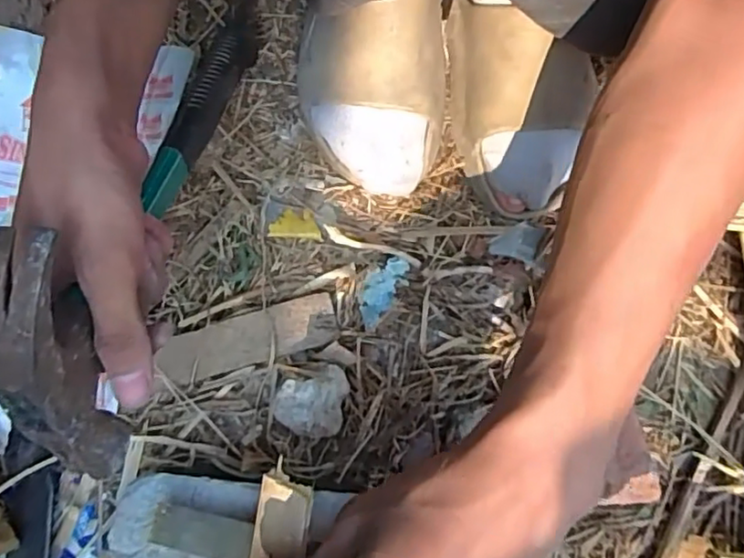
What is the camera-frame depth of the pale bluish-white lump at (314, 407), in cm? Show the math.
Edge pixels: (271, 401), (344, 401)
Real size across the line of sight ≈ 4.8 cm
Size in pixels = 344 − 271 = 73 px
Focal length ≈ 620 px
Depth = focal length × real size / size in pixels = 620 × 4.8 / 73 = 40.8 cm
